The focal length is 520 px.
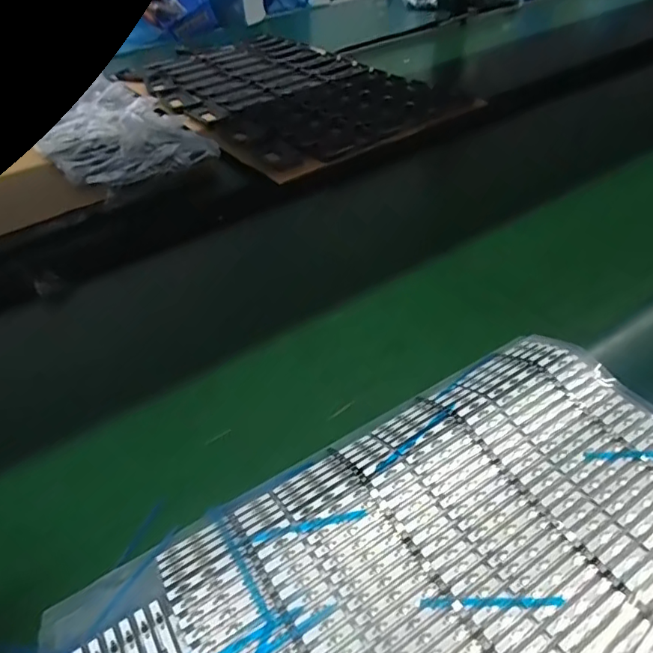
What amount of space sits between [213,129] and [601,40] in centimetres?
86.6

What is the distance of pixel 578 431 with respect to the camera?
0.277 m

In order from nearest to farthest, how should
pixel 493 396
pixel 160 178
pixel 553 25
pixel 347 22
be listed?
pixel 493 396, pixel 160 178, pixel 553 25, pixel 347 22

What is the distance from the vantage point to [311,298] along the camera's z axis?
0.594m

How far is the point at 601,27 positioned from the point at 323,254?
87.2 cm

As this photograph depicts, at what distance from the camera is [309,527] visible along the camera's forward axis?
0.243 m

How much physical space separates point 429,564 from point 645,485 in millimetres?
115

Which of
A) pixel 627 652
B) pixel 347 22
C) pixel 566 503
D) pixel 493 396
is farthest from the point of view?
pixel 347 22

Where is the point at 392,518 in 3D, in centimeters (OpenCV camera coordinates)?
(3.1, 9.1, 24.7)

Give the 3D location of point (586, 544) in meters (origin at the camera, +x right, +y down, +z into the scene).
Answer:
(0.118, 0.099, 0.236)

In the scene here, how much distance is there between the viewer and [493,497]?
0.254 m

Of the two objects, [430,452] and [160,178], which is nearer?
[430,452]

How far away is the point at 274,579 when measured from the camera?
22.9cm

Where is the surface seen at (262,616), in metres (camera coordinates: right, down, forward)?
(-0.027, 0.123, 0.220)

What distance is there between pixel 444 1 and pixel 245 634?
99.3 centimetres

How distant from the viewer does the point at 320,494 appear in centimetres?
25.6

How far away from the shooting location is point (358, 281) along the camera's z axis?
586mm

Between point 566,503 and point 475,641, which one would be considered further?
point 566,503

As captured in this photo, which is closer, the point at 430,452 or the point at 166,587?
the point at 166,587

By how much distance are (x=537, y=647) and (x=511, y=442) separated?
0.094 metres

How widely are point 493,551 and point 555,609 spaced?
3.2 centimetres

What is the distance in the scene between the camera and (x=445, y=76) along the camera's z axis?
92.4 centimetres

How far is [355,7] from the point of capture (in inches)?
49.01
